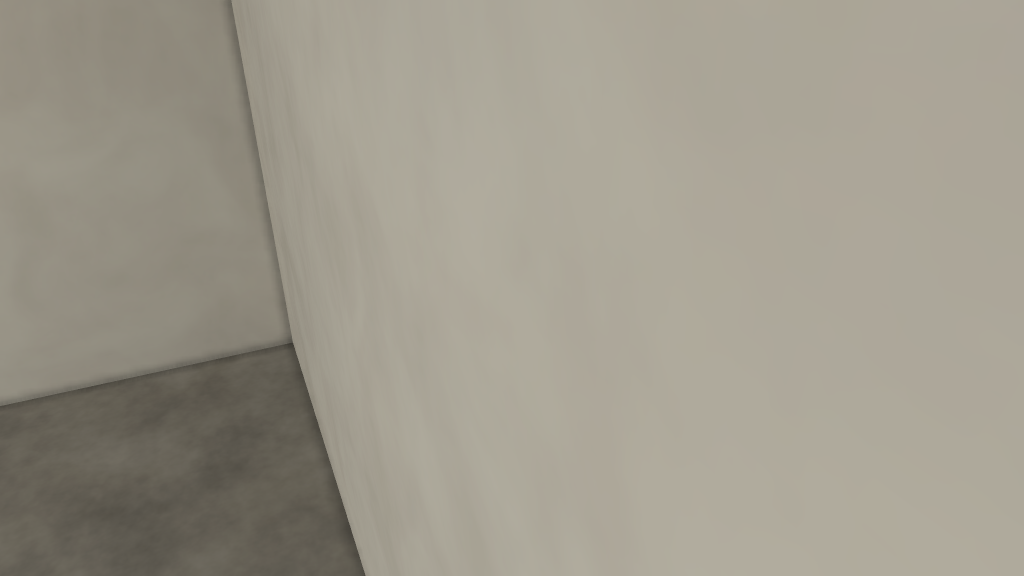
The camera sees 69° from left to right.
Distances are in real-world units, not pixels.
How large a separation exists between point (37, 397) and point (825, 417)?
116.76 inches

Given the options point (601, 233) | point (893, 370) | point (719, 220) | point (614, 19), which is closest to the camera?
point (893, 370)

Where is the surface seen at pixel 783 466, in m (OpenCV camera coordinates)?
(0.092, 0.060, 0.252)

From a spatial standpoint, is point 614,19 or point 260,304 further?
point 260,304

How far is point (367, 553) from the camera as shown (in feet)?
5.711

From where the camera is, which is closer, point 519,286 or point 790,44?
point 790,44

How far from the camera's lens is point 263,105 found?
1.958 metres

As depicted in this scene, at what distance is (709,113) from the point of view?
252mm

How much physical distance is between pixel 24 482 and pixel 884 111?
2640mm

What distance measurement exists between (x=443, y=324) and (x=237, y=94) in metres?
2.072

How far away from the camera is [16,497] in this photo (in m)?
2.175

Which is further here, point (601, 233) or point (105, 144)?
point (105, 144)

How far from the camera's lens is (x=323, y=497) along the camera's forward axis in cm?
216.0

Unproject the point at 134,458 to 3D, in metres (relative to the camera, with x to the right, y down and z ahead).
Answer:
(-1.174, 0.530, 2.317)

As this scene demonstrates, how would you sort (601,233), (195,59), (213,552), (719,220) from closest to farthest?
(719,220)
(601,233)
(213,552)
(195,59)

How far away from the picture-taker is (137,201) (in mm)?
2447

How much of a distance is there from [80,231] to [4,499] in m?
0.840

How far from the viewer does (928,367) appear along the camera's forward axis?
19.0 cm

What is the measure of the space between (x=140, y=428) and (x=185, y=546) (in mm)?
604

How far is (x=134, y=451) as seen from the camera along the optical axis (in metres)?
2.346

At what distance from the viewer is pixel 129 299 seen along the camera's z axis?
2.575 metres

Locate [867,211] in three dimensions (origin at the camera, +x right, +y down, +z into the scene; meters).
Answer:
(0.095, -0.020, 0.198)

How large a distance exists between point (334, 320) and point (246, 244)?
1395mm
